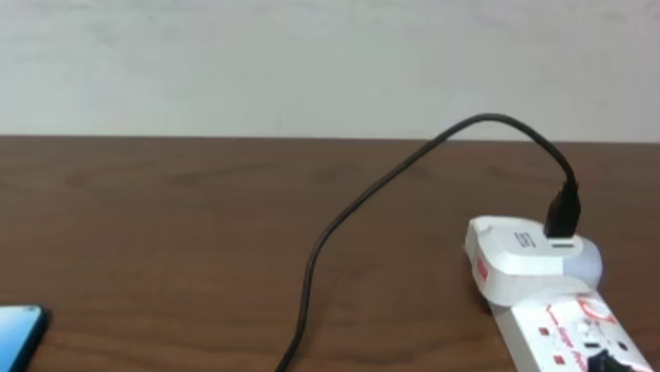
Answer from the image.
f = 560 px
Estimate the extra distance from the camera to the spot at (285, 214) compared with the socket at pixel (562, 322).

15.1 cm

What depth does the camera see the spot at (69, 55) at?

57.2 cm

I'm trying to figure out if the plug at pixel (519, 248) or the spot at (367, 264) is closer to the camera. Which?

the plug at pixel (519, 248)

Let me know the depth of the spot at (526, 271).

32.9 cm

I'm trying to tell which is farther from the camera, the spot at (624, 305) or the spot at (617, 328).

the spot at (624, 305)

In this picture, how far from the camera is the spot at (491, 259)?

34.0 cm

